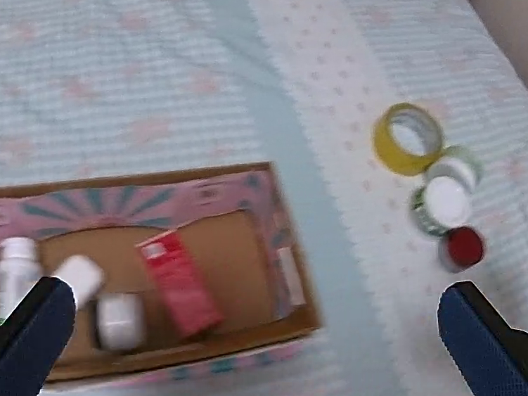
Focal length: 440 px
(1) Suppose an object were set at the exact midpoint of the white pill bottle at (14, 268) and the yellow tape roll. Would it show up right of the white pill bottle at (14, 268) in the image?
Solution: Yes.
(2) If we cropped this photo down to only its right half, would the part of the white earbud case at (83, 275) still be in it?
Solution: No.
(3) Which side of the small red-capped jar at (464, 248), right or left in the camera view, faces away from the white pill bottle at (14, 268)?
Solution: Right.
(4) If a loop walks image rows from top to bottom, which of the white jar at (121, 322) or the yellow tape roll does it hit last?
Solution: The white jar.
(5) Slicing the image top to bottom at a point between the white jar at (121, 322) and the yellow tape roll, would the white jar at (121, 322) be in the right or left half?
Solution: Left.
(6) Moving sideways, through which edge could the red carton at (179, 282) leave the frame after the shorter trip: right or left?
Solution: Left.
